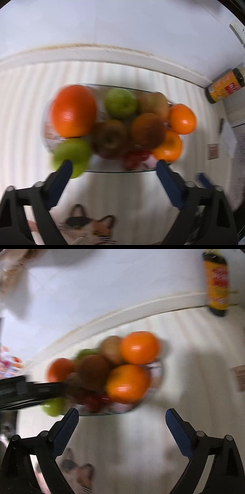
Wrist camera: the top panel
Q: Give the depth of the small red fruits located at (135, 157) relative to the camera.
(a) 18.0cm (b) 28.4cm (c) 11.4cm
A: a
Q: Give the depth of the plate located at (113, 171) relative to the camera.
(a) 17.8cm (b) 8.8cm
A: a
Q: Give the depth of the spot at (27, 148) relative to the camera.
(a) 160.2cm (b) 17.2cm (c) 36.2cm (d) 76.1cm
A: b
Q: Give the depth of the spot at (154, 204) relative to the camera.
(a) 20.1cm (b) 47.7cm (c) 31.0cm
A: a
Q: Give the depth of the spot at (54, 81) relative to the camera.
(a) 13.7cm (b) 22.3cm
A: b
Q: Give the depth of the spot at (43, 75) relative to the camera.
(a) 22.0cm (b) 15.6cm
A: a
